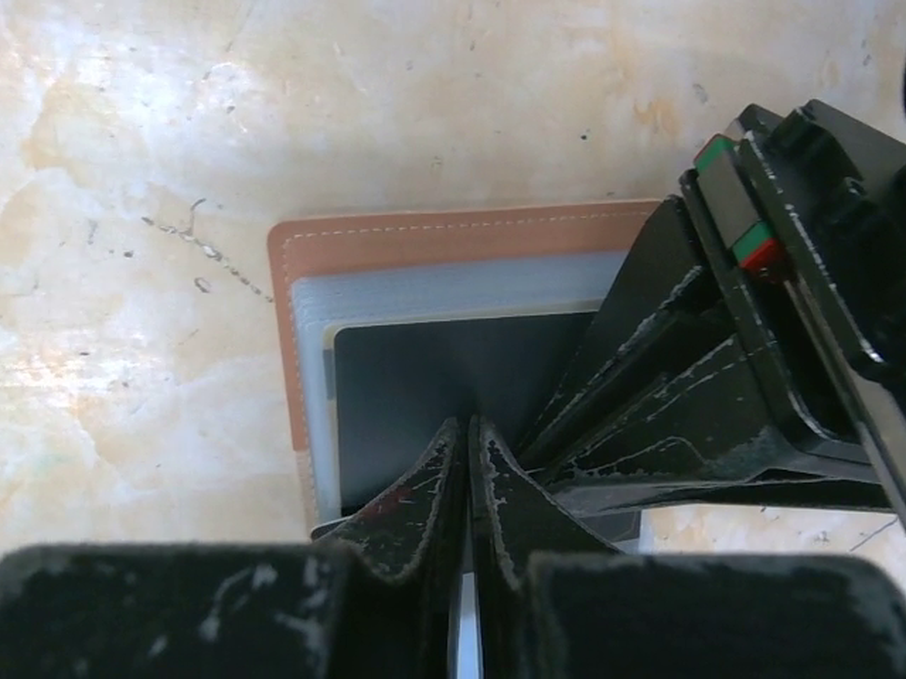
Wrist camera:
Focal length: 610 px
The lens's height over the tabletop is 15.2 cm.
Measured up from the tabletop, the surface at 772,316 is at 7.8 cm.
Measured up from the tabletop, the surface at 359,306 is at 2.0 cm.
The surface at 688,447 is 7.3 cm above the tabletop.
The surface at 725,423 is 7.9 cm above the tabletop.
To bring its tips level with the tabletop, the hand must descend 2.0 cm.
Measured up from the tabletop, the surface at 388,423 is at 1.9 cm.
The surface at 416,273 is 1.5 cm above the tabletop.
